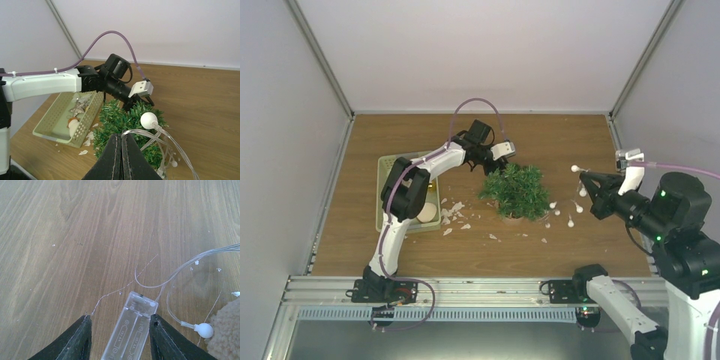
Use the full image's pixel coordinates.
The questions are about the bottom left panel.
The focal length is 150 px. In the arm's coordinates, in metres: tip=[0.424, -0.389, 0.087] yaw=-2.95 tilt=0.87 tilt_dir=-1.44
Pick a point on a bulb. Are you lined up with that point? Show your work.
Bulb: pixel (204, 330)
Spot straight below the gripper: (116, 329)
Gap right in the image ~ 0.096 m
Gap up in the image ~ -0.002 m
Image right, in the arm's axes = (cos(yaw), sin(yaw)) = (cos(-2.95), sin(-2.95)) = (-0.982, -0.190)
Image up, in the arm's axes = (-sin(yaw), cos(yaw)) = (0.190, -0.982)
Move = gap right * image right + gap up * image up = 0.096 * (-0.982, -0.190) + (-0.002) * (0.190, -0.982) = (-0.095, -0.016) m
Goal = tip + move = (0.424, -0.389) + (-0.095, -0.016) = (0.329, -0.405) m
Distance to move = sqrt((-0.095)**2 + (-0.016)**2) = 0.096 m
Lined up (within 0.02 m)? 0.096 >= 0.02, so no
